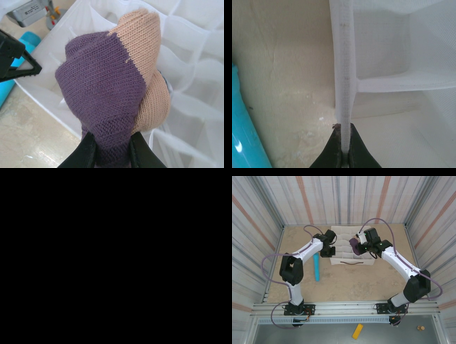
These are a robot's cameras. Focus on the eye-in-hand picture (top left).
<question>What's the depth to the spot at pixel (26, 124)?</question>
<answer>~31.8 cm.</answer>
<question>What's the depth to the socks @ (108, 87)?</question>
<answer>~7.4 cm.</answer>
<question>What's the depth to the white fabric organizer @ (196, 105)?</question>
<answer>~28.8 cm.</answer>
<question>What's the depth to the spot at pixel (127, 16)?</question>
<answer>~7.3 cm.</answer>
